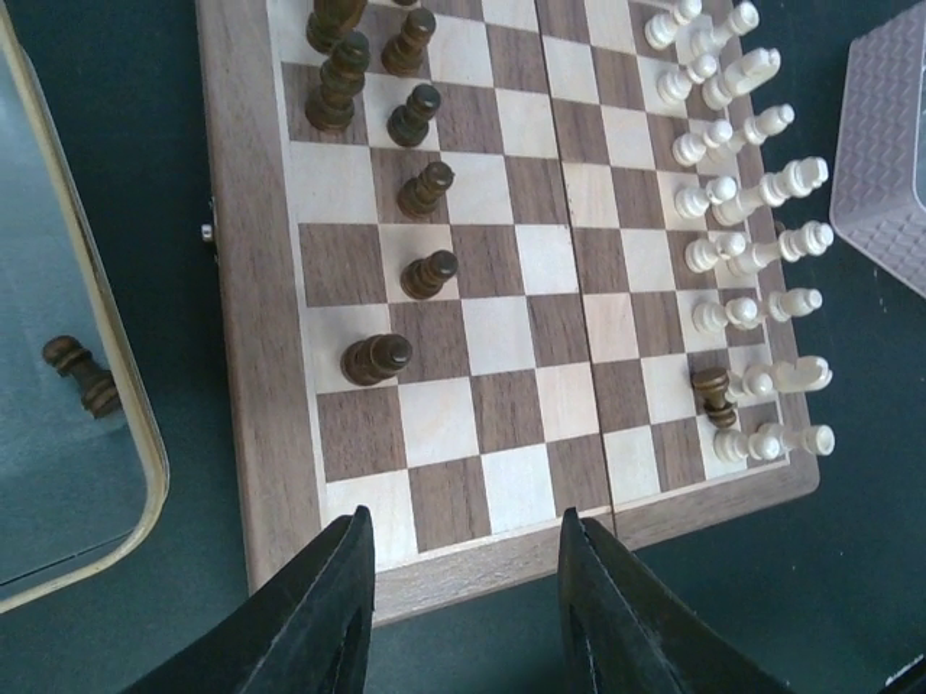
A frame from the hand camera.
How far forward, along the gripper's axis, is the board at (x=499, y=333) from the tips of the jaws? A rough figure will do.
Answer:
0.14 m
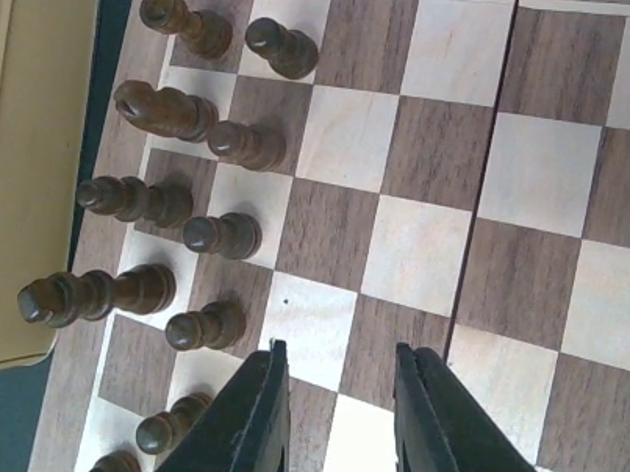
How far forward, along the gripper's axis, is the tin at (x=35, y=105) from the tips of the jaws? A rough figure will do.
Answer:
0.16 m
